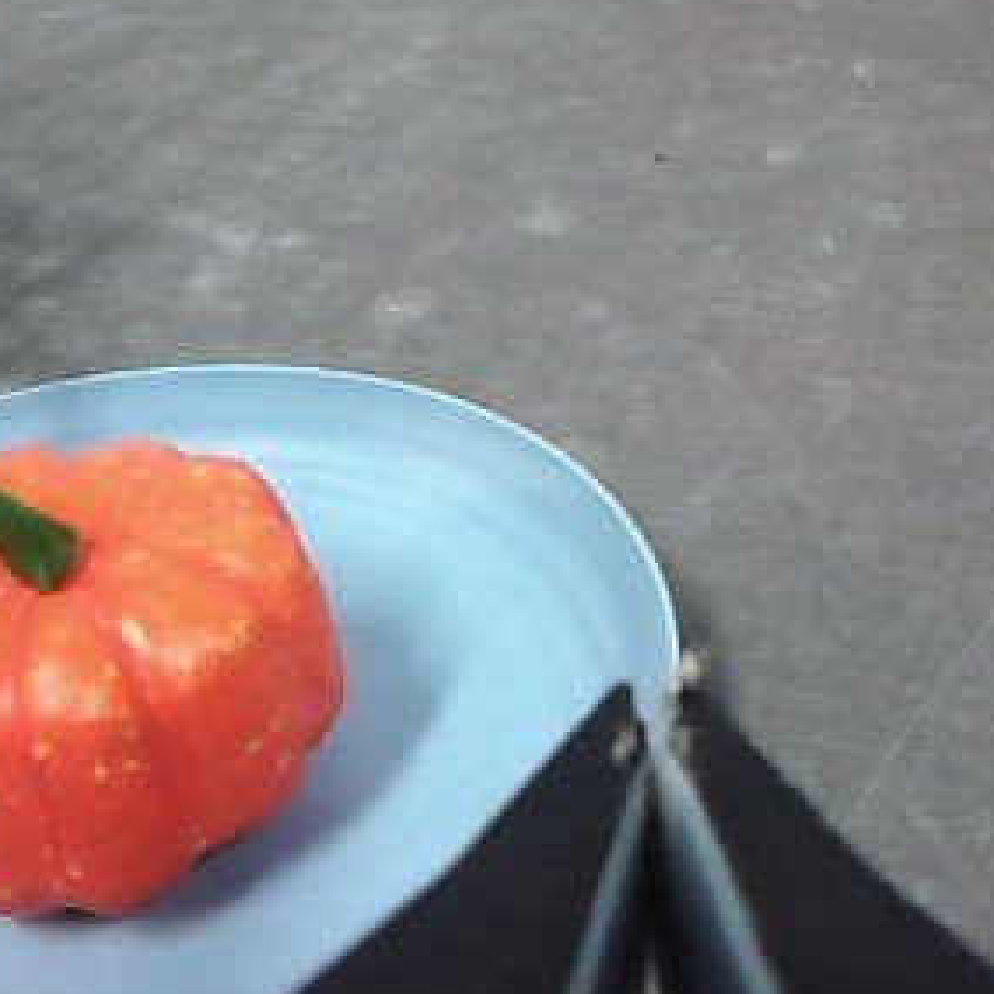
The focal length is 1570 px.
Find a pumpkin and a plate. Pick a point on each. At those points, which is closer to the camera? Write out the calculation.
Pumpkin: pixel (85, 670), depth: about 23.5 cm
Plate: pixel (449, 526), depth: about 33.8 cm
Compare the depths: 23.5 < 33.8
Answer: pumpkin
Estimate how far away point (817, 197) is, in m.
0.486
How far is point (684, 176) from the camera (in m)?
0.499
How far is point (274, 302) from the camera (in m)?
0.434
